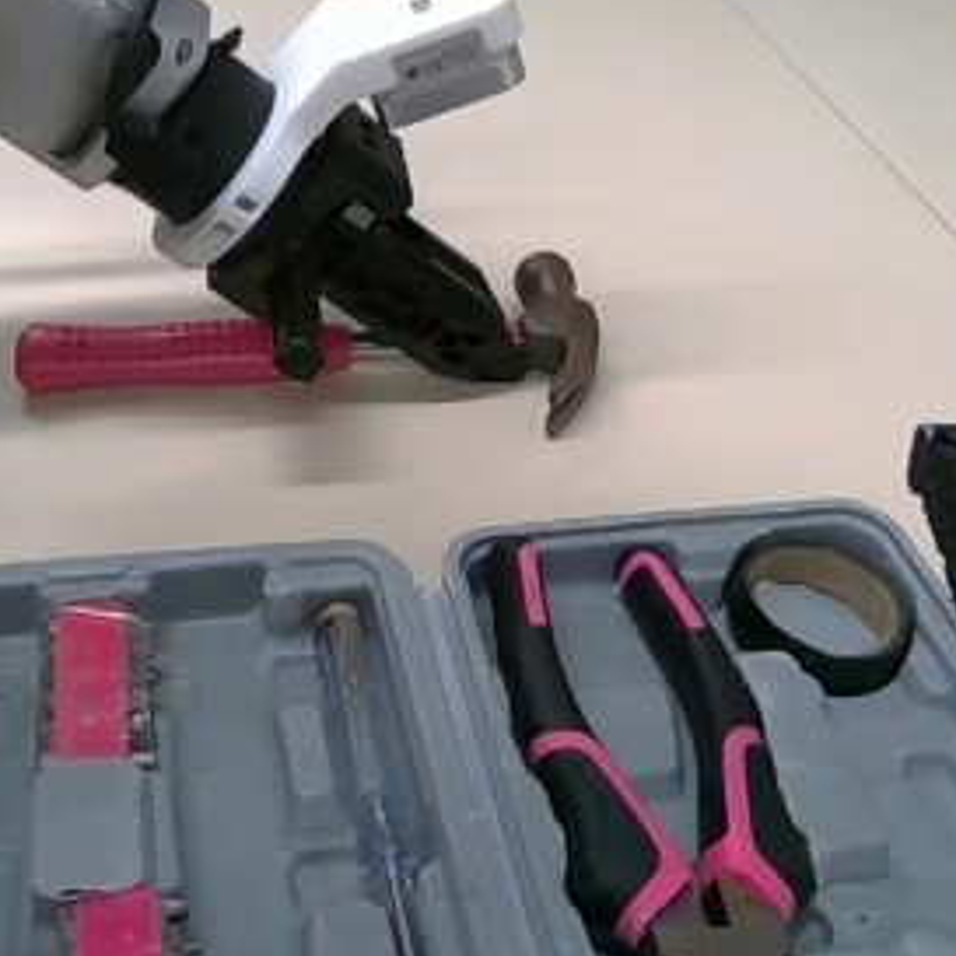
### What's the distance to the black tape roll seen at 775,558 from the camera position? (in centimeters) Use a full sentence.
From the viewpoint of this photo, the black tape roll seen at 775,558 is 33.6 centimeters away.

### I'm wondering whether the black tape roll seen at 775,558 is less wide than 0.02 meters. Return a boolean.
false

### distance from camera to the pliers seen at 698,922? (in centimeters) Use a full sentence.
Looking through the camera, the pliers seen at 698,922 is about 25.5 centimeters away.

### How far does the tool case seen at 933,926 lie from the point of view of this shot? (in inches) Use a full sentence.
From the viewpoint of this photo, the tool case seen at 933,926 is 10.3 inches away.

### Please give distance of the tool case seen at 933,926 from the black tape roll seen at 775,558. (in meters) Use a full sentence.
The vector from the tool case seen at 933,926 to the black tape roll seen at 775,558 has a length of 0.096 meters.

